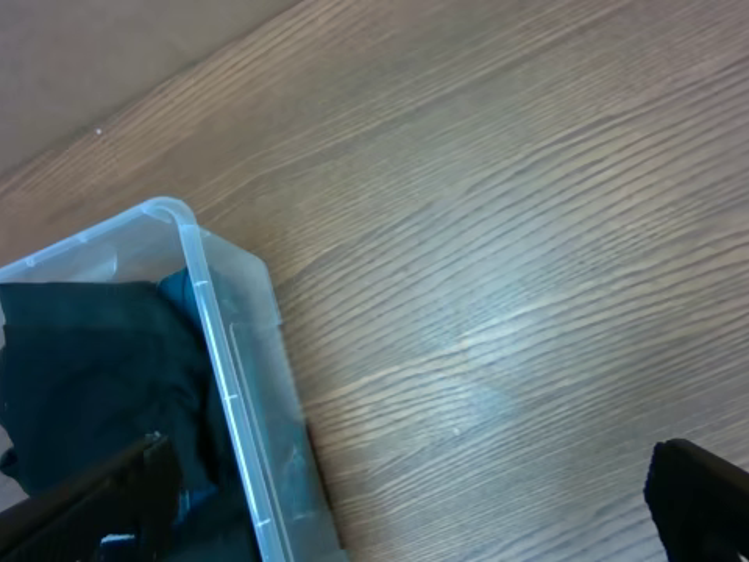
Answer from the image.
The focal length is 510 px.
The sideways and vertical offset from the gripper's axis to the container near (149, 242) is 0.209 m to the left and 0.067 m down.
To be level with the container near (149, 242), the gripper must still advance 0.297 m.
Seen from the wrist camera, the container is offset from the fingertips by 0.209 m to the left.
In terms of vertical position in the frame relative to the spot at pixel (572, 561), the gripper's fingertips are further up.
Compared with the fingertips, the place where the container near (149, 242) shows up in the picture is higher.
